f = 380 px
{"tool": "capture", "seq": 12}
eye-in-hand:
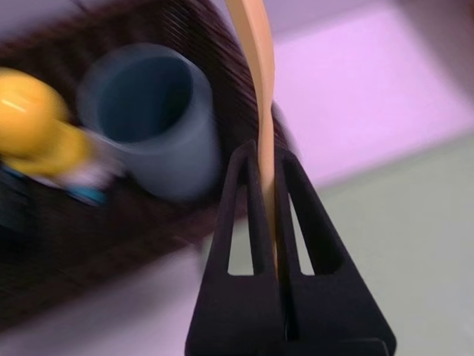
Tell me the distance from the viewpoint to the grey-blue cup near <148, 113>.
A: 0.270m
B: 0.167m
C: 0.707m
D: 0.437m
A: 0.270m
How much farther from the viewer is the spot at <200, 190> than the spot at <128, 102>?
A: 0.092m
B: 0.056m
B: 0.056m
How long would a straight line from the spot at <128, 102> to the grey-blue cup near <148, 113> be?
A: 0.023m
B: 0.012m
A: 0.023m
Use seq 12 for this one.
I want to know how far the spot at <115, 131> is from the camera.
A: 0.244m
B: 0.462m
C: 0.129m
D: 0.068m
A: 0.244m
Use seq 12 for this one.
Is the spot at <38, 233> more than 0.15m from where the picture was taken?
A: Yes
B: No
A: Yes
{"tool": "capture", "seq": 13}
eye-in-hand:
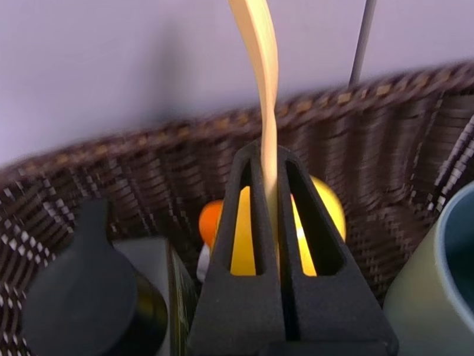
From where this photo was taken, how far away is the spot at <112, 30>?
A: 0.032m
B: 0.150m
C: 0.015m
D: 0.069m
B: 0.150m
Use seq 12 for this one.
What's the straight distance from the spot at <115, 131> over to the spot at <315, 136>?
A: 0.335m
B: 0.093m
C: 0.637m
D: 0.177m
D: 0.177m
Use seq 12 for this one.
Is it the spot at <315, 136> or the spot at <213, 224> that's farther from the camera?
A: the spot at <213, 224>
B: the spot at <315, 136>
B: the spot at <315, 136>
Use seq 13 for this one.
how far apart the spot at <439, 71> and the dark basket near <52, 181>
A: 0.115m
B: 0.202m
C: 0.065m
B: 0.202m
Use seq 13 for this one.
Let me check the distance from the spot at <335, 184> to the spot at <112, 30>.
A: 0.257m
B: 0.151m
B: 0.151m
